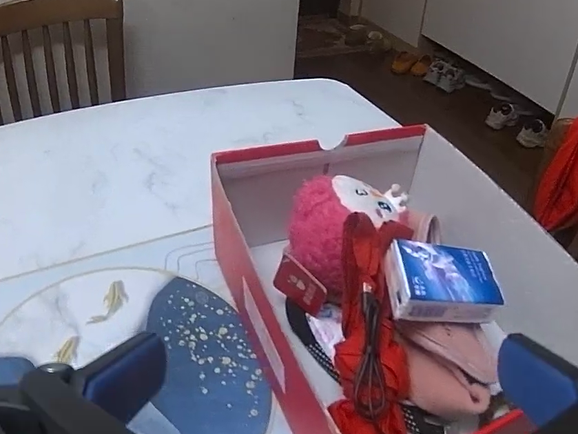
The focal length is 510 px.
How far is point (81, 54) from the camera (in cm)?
114.1
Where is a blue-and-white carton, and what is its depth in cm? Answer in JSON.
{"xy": [448, 282], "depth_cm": 33.4}
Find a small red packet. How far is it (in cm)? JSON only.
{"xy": [303, 285], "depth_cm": 38.9}
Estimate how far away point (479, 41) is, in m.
2.43
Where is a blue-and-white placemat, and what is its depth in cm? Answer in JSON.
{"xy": [210, 368], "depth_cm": 36.7}
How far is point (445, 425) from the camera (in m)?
0.34
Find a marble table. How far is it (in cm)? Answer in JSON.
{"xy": [38, 175], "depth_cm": 52.3}
